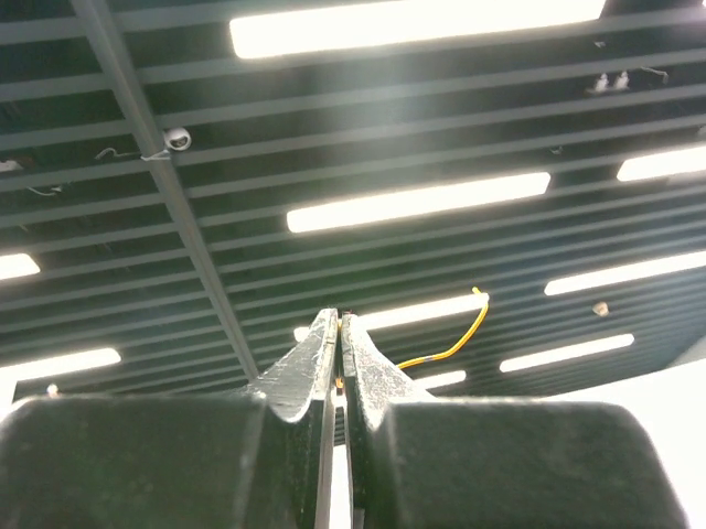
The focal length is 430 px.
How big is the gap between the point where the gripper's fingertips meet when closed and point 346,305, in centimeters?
211.7

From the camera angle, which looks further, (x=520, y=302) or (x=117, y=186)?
(x=520, y=302)

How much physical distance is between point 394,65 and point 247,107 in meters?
0.488

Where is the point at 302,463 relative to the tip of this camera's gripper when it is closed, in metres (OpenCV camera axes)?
(-0.004, 0.007, -0.095)

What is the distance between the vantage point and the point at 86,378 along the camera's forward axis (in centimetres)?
231.4

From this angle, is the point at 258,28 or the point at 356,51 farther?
the point at 356,51

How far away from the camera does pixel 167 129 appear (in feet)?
4.613

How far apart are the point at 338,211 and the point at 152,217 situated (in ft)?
2.368

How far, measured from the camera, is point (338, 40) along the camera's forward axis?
4.178ft

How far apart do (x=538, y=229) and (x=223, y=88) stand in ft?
5.300

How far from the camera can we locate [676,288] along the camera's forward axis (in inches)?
112.89

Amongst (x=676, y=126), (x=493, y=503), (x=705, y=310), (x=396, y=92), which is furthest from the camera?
(x=705, y=310)

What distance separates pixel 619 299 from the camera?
2.811 m

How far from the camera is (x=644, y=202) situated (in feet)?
7.100

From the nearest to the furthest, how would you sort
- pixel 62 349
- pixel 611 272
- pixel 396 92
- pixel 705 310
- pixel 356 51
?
pixel 356 51, pixel 396 92, pixel 62 349, pixel 611 272, pixel 705 310

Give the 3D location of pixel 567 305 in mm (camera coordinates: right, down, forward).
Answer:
(1419, 237, 2731)

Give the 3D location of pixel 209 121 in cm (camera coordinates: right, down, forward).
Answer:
(-44.4, -48.2, 141.5)

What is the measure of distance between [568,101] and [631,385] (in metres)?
1.225

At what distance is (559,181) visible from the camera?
76.43 inches

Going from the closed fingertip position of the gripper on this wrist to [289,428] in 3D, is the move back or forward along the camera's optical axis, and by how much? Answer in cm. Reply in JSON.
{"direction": "back", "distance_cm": 10.7}

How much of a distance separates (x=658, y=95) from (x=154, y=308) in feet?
7.583

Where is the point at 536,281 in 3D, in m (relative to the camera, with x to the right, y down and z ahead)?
(1.107, 0.076, 2.481)

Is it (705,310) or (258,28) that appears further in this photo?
(705,310)

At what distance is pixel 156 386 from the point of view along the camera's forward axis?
245.8 centimetres

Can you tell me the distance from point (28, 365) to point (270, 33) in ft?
6.610

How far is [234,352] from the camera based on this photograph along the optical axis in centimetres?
238.2

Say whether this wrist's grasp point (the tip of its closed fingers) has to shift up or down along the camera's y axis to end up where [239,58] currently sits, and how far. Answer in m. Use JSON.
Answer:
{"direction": "up", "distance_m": 0.638}
